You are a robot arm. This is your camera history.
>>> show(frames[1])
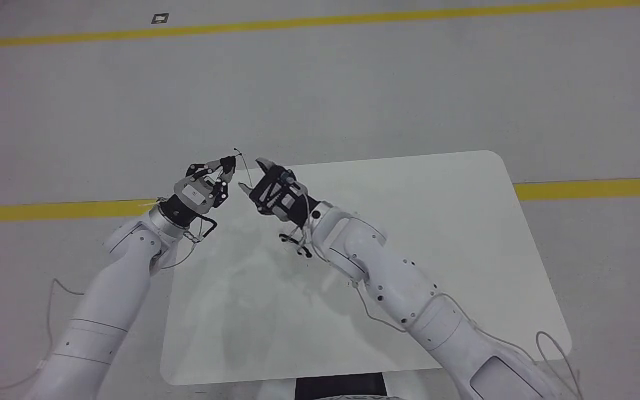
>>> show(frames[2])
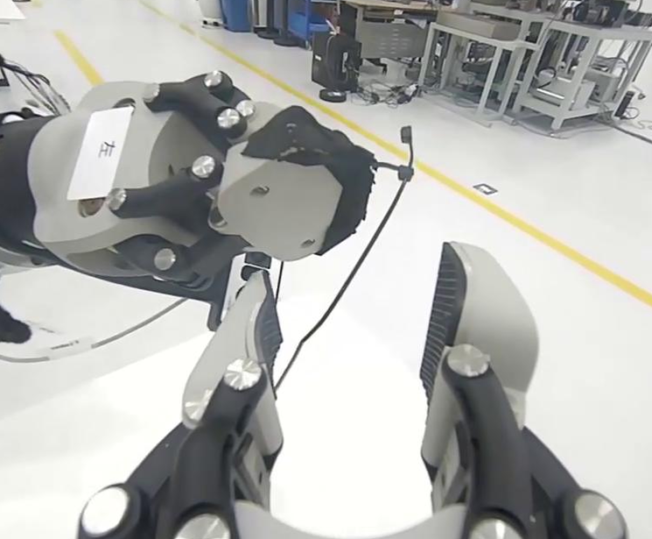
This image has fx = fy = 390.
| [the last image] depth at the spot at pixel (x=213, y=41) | 15 feet |
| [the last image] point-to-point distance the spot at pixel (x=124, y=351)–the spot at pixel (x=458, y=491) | 5 feet |
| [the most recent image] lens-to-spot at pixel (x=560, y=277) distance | 6 feet |
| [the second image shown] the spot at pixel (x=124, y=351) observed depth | 4 feet |
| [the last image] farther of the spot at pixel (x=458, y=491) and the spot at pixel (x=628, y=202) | the spot at pixel (x=628, y=202) |
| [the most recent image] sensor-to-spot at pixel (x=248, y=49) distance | 15 feet |
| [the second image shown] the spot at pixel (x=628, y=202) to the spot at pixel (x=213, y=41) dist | 15 feet |
